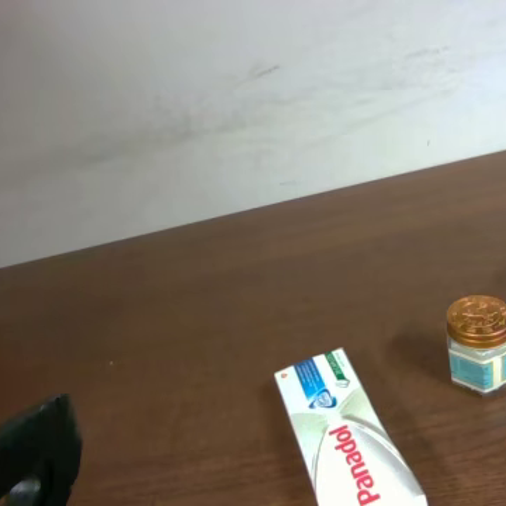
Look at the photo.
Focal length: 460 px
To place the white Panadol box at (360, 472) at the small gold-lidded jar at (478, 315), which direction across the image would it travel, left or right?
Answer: right
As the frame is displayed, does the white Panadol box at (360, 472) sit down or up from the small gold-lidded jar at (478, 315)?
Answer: down
